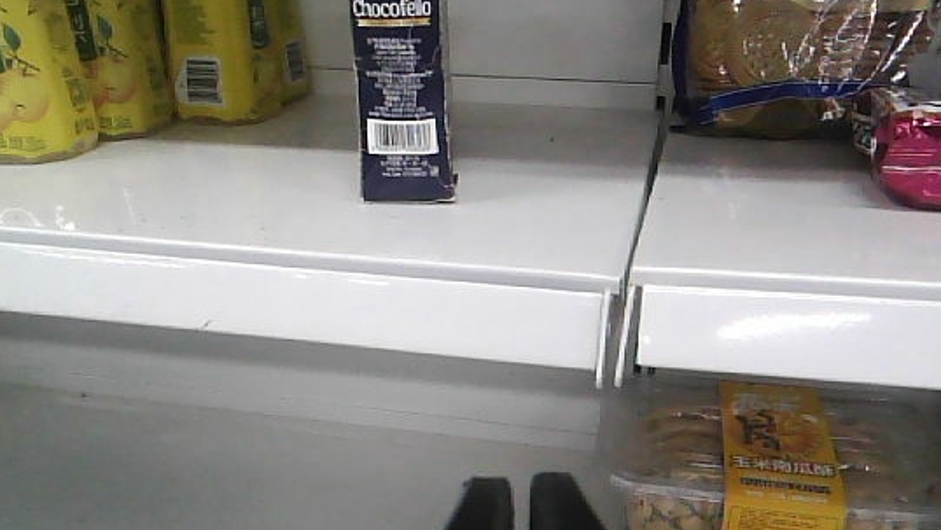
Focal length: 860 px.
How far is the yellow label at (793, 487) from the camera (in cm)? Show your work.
Physical size ≈ 7.1 cm
Edge pixels: (729, 486), (844, 489)
Apparent size = √((844 - 729)² + (489 - 486)²) = 115 px
Depth = focal length × physical size / apparent size = 860 × 7.1 / 115 = 53.1 cm
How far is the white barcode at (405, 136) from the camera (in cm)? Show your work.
Physical size ≈ 3.0 cm
Edge pixels: (368, 136), (436, 136)
Apparent size = 436 - 368 = 68 px
Depth = focal length × physical size / apparent size = 860 × 3.0 / 68 = 37.9 cm
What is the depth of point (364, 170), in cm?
39.3
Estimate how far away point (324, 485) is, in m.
0.717
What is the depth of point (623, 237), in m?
0.361
